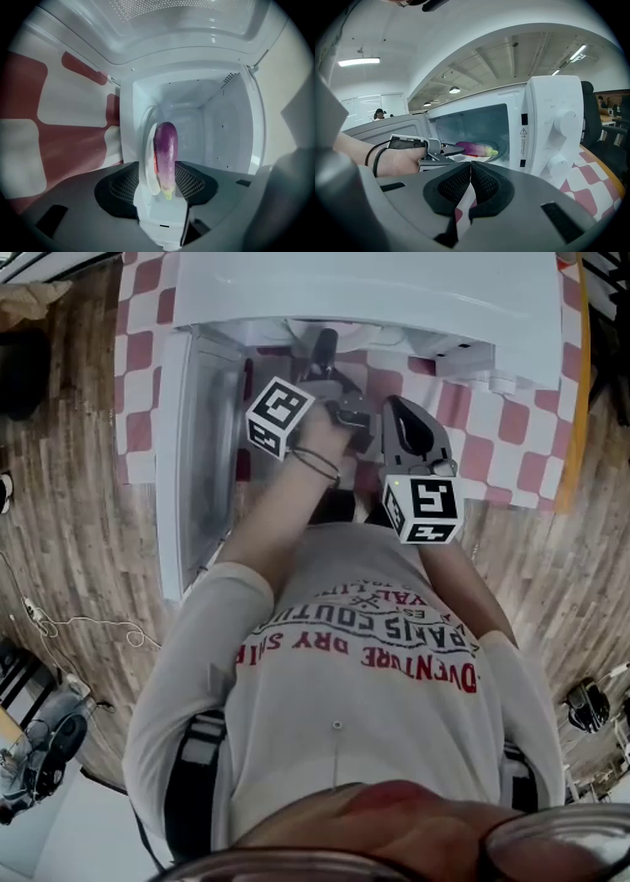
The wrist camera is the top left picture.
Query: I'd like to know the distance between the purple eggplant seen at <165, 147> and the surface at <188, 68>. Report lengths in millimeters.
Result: 126 mm.
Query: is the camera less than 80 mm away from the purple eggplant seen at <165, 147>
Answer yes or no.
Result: No.
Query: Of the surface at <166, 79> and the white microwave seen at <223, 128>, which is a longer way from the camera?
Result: The white microwave seen at <223, 128>.
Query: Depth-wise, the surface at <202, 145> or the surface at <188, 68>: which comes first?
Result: The surface at <188, 68>.
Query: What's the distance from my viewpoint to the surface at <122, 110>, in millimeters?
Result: 108 mm.
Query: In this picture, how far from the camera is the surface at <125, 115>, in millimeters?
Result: 107 mm.
